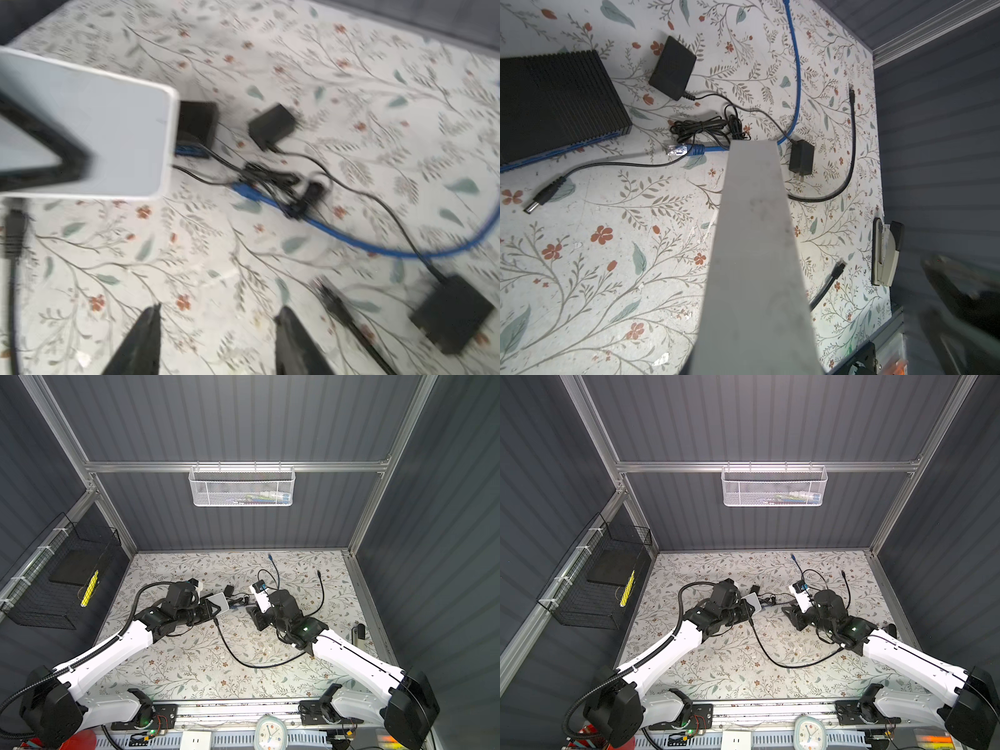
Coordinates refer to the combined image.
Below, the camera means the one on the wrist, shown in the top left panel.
**Question:** how much left or right till im lined up with the switch at (85, 133)
(in millimeters) Tell me briefly.
**Answer:** Approximately 72 mm left.

**Question:** What's the distance to the switch at (85, 133) from the camera position in millimeters? Tell me briefly.
**Answer:** Roughly 167 mm from the viewpoint.

